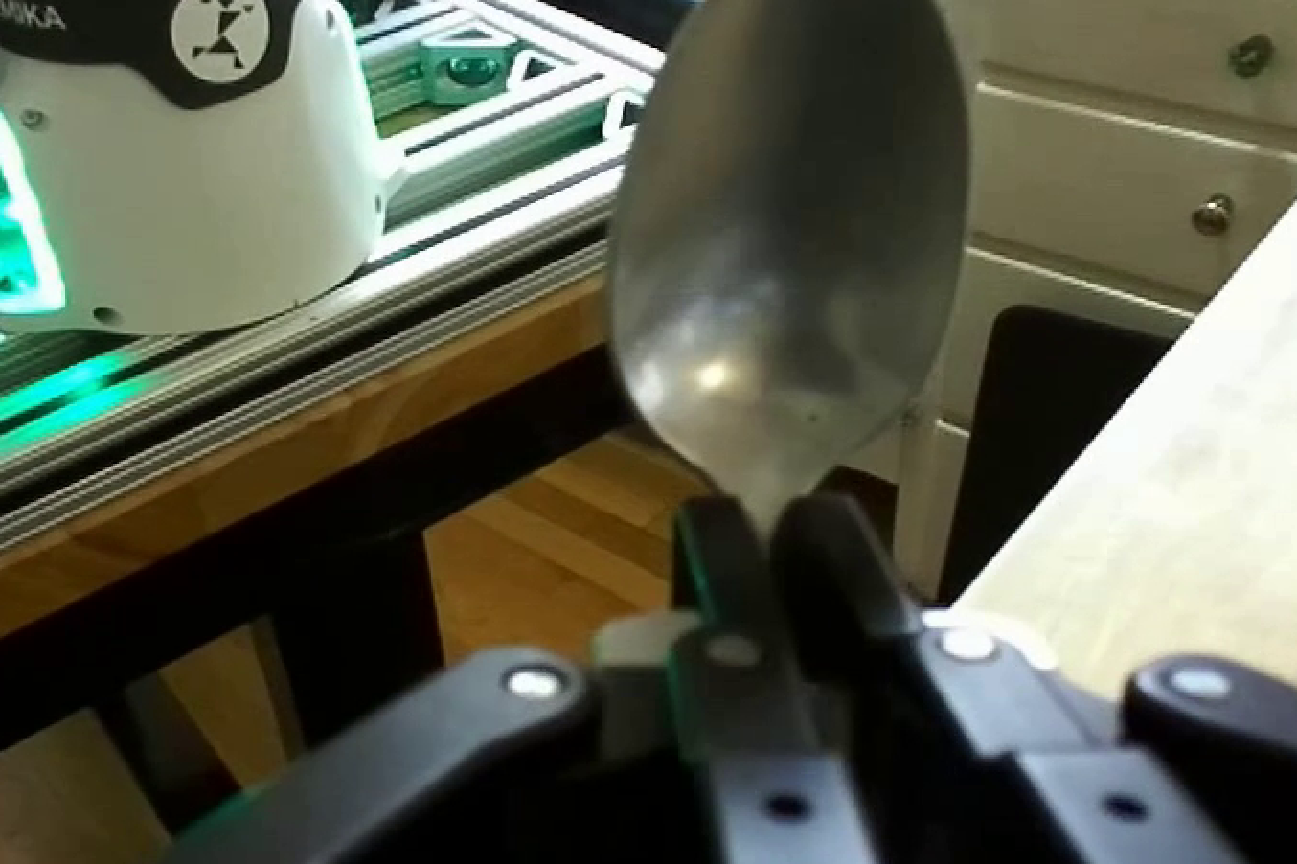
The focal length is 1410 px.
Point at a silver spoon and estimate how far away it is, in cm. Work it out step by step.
Location: (796, 181)
Edges: (626, 170), (958, 270)
Span in the image = √((958 − 626)² + (270 − 170)²) = 347 px
Physical span ≈ 4.3 cm
Depth = focal length × physical span ÷ span in the image = 1410 × 4.3 ÷ 347 = 17.5 cm
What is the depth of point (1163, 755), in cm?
11.5
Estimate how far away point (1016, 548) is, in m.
0.454
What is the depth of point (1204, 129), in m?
1.131
